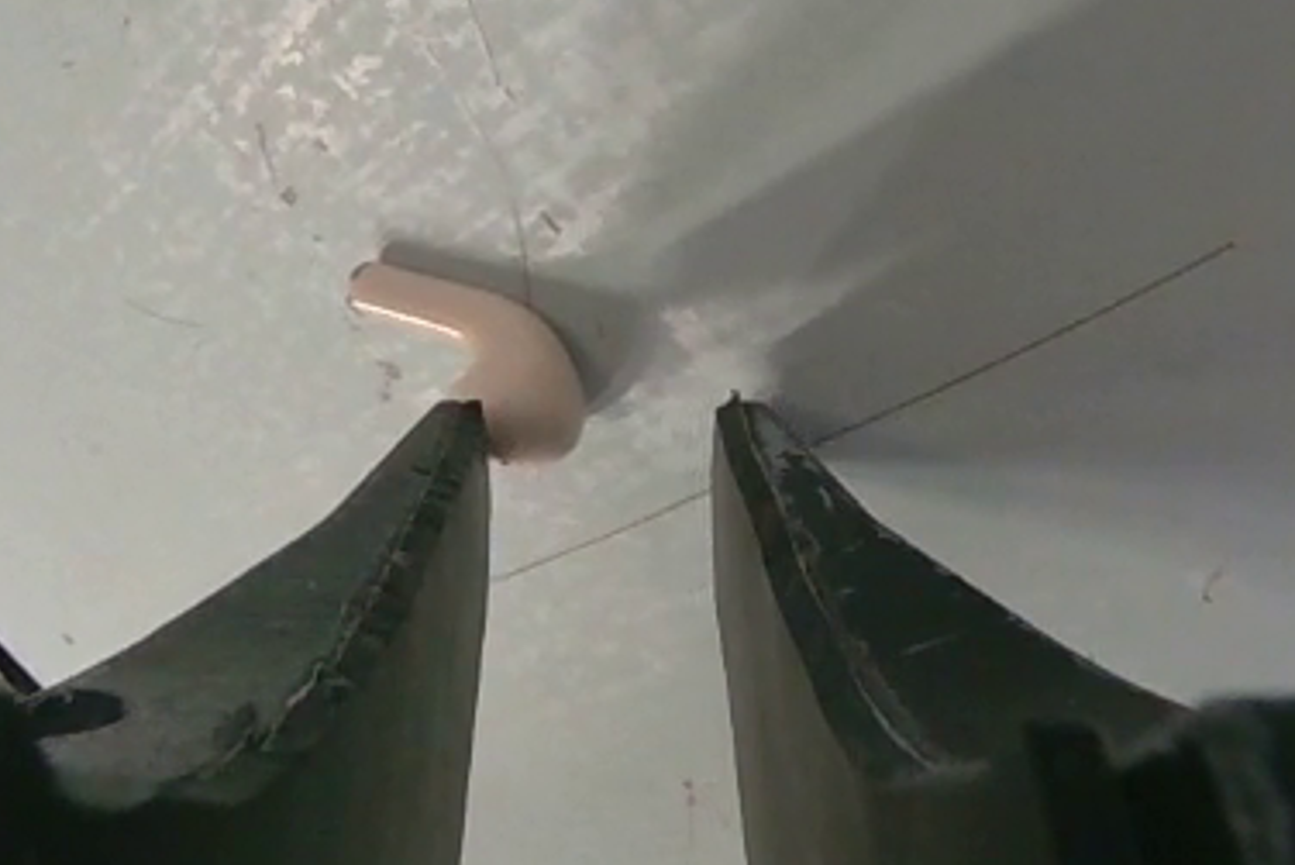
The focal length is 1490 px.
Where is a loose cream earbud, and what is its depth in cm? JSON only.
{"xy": [483, 353], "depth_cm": 16.5}
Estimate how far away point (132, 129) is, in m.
0.180
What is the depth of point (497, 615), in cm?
20.0
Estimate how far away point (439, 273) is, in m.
0.164
